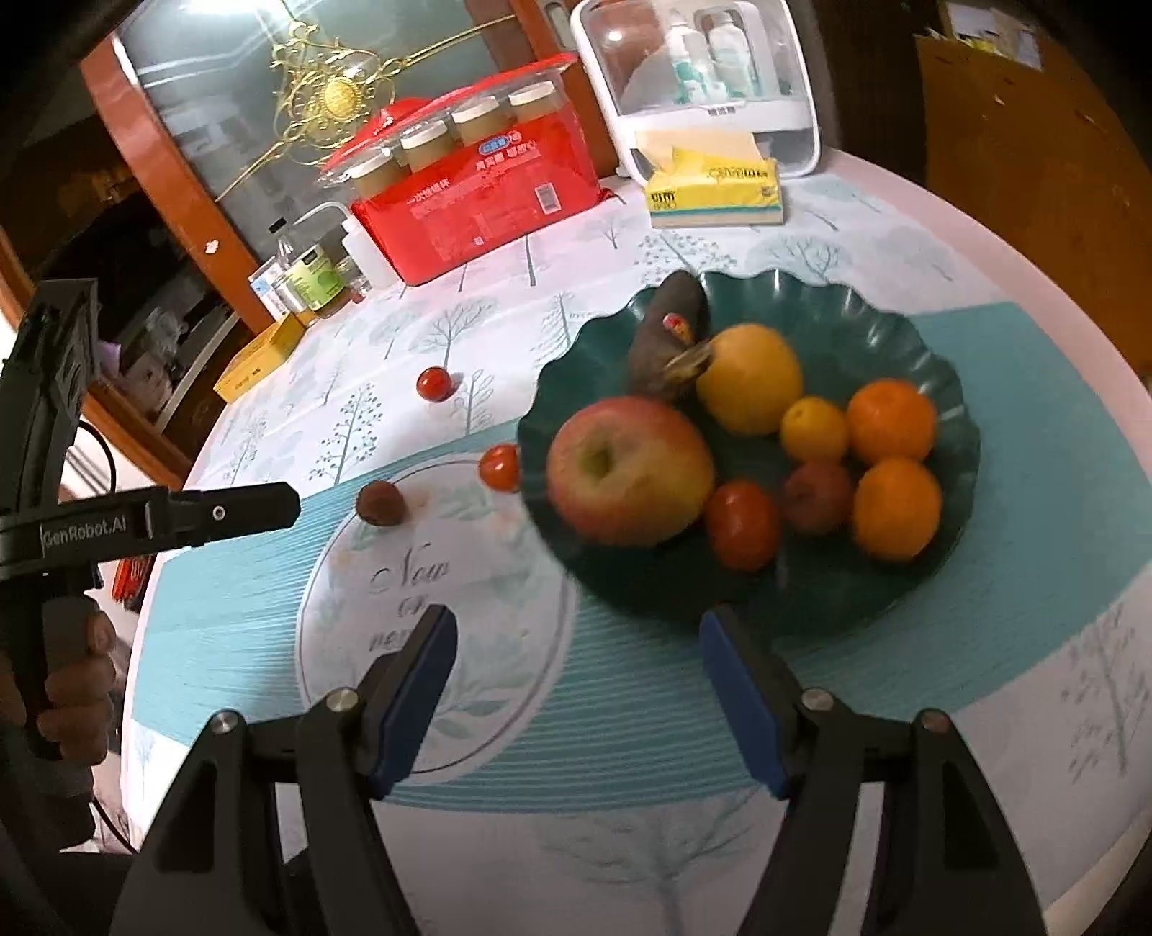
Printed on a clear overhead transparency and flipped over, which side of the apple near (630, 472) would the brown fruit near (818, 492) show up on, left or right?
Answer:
left
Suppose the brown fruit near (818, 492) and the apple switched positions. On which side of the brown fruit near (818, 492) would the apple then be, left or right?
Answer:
right
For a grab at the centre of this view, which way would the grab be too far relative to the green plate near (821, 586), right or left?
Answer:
left
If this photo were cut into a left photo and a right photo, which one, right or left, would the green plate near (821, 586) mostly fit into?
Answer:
right
